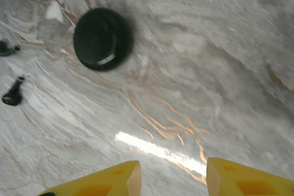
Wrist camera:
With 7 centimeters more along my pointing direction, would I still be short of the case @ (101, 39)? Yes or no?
Yes.
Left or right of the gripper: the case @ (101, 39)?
Left, no doubt.
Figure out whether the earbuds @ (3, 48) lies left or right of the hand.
Left, I think.
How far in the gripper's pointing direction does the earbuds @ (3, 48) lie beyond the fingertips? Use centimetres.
About 14.6 centimeters.
